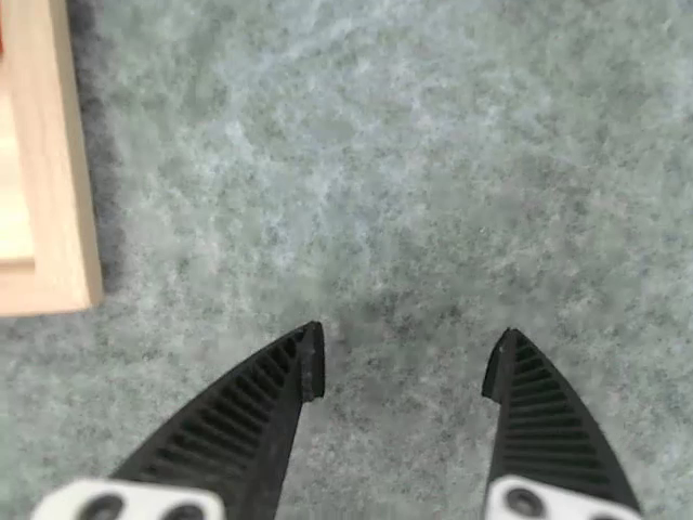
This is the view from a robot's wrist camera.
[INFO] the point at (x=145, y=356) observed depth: 12.2 centimeters
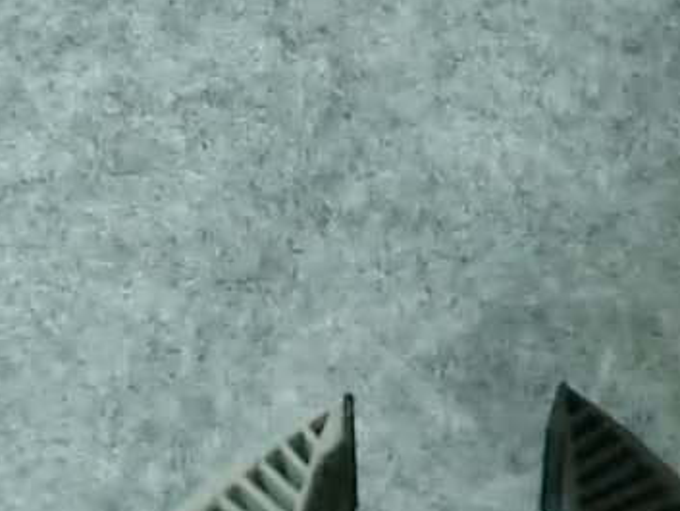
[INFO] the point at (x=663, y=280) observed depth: 18.8 centimeters
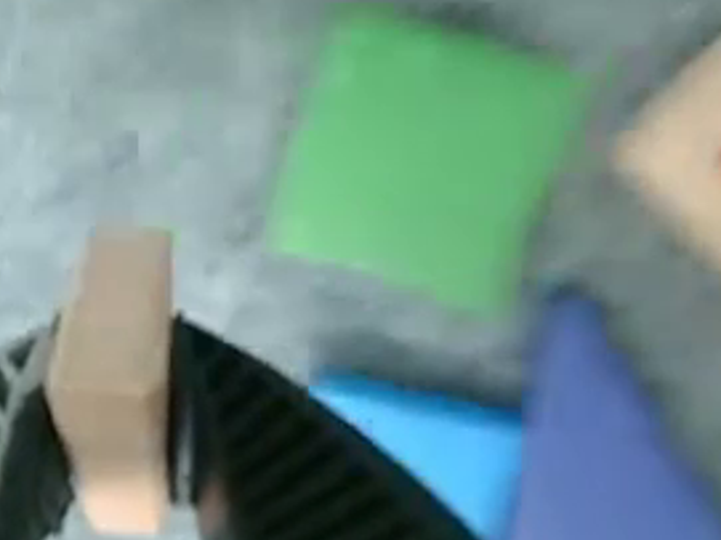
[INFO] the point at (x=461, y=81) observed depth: 16.5 centimeters
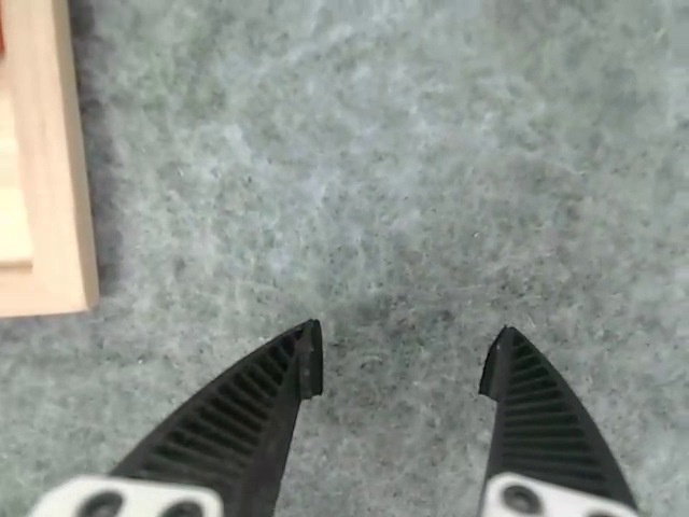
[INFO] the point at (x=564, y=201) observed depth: 13.0 centimeters
